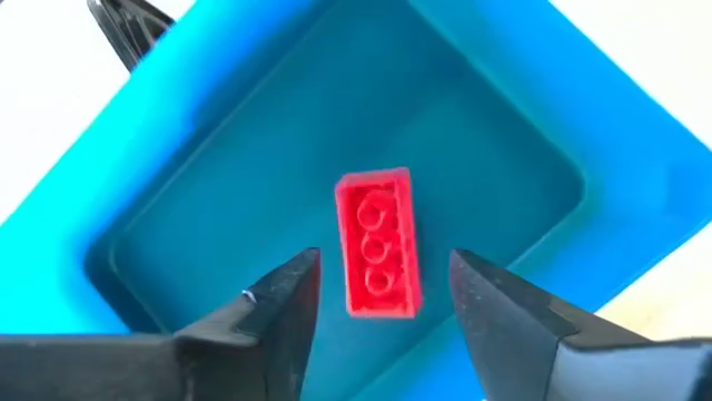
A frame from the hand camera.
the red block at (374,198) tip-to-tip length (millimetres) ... 67
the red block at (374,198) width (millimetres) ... 34
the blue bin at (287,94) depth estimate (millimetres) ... 205
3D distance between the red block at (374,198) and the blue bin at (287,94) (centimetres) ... 8.5
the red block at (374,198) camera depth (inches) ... 6.6
